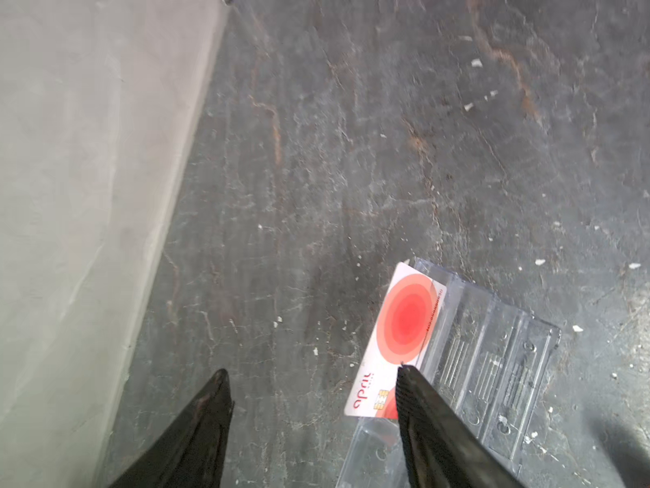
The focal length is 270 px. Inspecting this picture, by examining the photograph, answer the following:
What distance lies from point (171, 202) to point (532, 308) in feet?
1.461

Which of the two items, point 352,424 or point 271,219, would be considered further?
point 271,219

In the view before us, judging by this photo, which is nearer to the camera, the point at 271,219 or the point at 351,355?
the point at 351,355

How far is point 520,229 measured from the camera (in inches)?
9.47

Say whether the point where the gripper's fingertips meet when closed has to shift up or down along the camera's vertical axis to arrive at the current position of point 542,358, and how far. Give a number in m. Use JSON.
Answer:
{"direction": "down", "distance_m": 0.035}

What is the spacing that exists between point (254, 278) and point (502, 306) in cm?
24.8

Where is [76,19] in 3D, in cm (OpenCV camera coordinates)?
(-28.7, -24.2, 29.3)

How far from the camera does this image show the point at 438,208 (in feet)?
0.875

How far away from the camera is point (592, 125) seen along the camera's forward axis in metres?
0.236

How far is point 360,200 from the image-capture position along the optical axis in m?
0.295

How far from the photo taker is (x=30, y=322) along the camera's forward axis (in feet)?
0.961

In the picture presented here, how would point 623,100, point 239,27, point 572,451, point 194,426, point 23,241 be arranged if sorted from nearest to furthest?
point 194,426 → point 572,451 → point 623,100 → point 23,241 → point 239,27

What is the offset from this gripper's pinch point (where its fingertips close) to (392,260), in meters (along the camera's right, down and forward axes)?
(0.071, -0.033, 0.176)

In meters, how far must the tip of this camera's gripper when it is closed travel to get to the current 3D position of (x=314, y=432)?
0.210

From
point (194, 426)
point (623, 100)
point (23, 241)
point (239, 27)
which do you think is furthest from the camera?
point (239, 27)

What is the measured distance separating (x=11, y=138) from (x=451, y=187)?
442 mm

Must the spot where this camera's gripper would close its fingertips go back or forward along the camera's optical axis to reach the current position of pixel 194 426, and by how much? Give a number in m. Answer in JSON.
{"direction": "back", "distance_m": 0.028}

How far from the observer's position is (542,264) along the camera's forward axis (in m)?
0.231

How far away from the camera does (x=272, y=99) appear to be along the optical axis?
36.7 cm

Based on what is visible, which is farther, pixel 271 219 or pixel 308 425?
pixel 271 219

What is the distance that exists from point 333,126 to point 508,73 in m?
0.180

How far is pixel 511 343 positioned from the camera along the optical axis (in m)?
0.228

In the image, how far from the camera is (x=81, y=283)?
13.03 inches

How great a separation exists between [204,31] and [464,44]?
1.348ft

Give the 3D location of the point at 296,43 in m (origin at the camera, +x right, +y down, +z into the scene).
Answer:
(-0.041, -0.263, 0.371)

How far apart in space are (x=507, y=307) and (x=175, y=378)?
36.4 centimetres

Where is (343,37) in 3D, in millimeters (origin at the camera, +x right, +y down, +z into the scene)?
(24, -250, 343)
